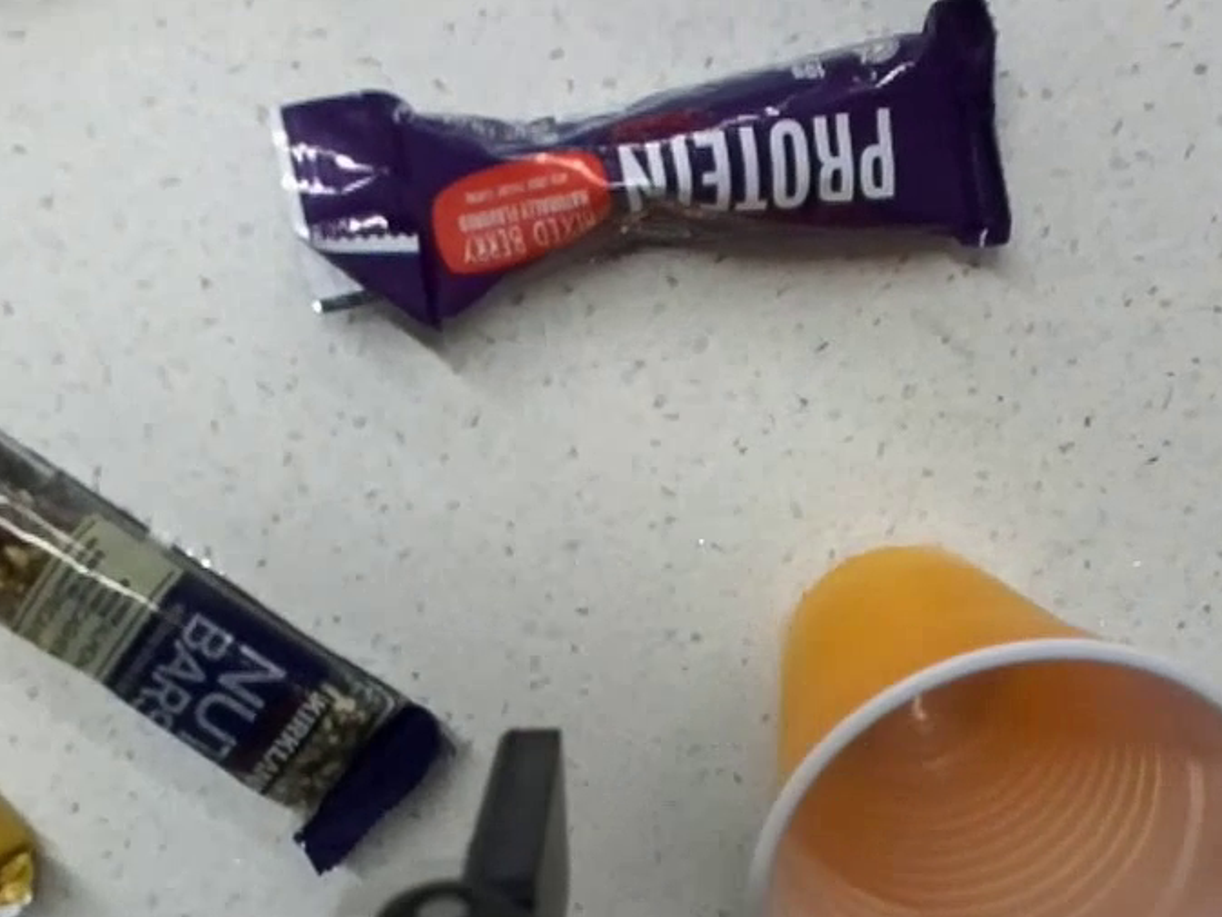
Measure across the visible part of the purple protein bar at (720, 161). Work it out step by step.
Physical span ≈ 14.3 cm
Endpoints: (298, 231), (993, 117)
Span in the image = √((993 − 298)² + (231 − 117)²) = 704 px
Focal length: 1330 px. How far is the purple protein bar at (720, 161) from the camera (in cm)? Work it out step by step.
Distance from the camera = focal length × physical span / span in the image = 1330 × 14.3 / 704 = 27.0 cm
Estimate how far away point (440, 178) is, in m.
0.261
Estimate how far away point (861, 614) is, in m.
0.266
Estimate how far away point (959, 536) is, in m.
0.317
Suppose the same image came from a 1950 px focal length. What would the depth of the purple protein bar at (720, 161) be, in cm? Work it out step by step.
Distance from the camera = focal length × physical span / span in the image = 1950 × 14.3 / 704 = 39.6 cm
